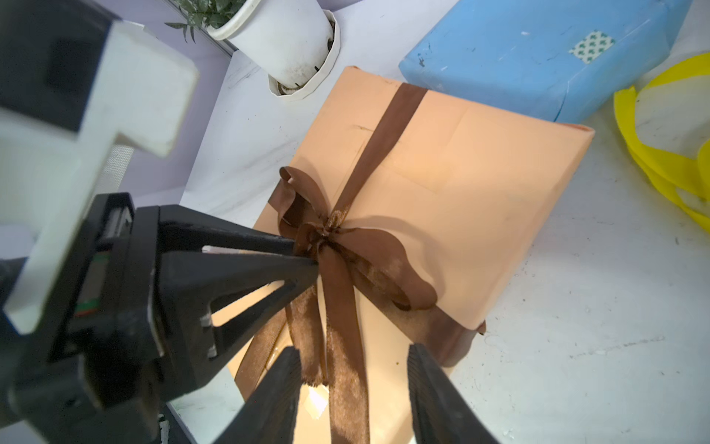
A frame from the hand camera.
For alignment with the dark brown ribbon bow at (327, 246), the direction of travel is left.
Measured along the approach axis, the fingertips are short of the dark brown ribbon bow at (327, 246) by 2.6 in.
